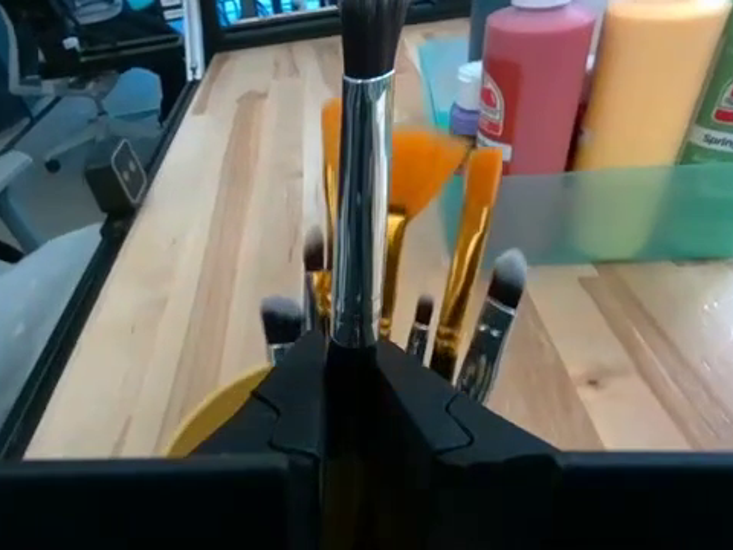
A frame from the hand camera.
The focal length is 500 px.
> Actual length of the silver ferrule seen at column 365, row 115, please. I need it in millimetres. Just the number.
45
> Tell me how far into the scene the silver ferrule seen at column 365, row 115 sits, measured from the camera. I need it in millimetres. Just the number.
77
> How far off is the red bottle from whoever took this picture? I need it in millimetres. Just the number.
224
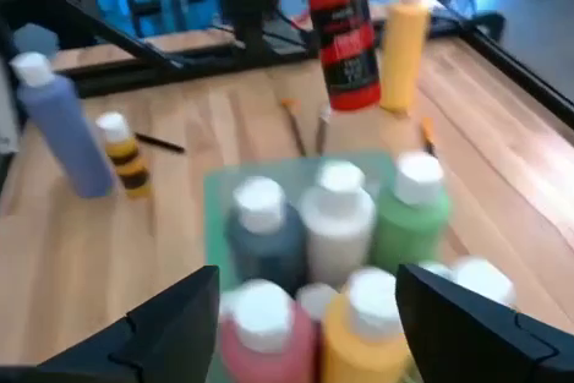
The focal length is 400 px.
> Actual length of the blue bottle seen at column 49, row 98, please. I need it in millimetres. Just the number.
167
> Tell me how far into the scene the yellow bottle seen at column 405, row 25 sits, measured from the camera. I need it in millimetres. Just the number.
474
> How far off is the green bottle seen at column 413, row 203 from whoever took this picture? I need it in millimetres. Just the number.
248
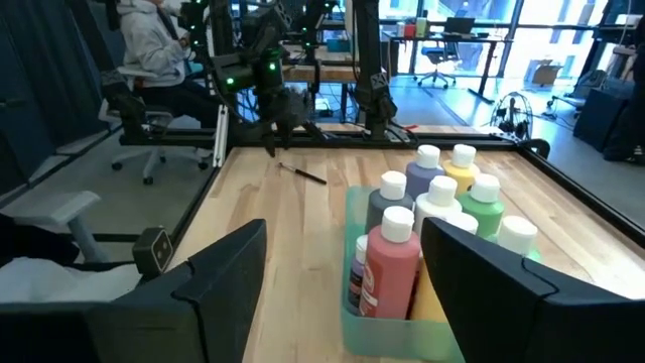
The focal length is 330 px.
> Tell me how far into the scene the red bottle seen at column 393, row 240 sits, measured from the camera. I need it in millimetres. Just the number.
291
